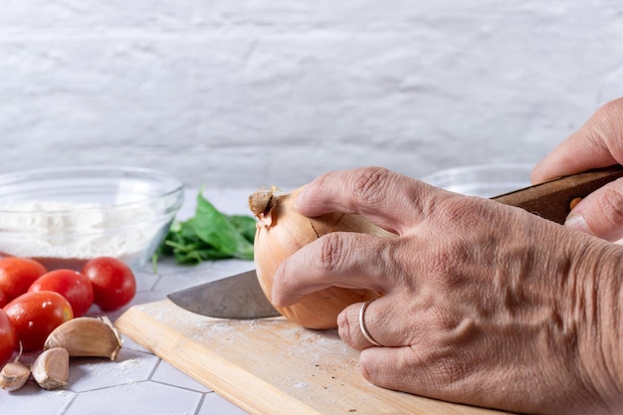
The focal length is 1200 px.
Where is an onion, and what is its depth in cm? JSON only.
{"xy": [292, 239], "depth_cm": 62.0}
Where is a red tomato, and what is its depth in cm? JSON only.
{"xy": [68, 289], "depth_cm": 70.0}
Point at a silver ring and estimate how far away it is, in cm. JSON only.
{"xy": [363, 324], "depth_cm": 57.9}
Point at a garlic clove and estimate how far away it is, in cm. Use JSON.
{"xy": [87, 337], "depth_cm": 64.5}
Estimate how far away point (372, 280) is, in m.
0.566
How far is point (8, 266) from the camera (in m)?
0.726
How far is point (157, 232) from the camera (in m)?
0.826
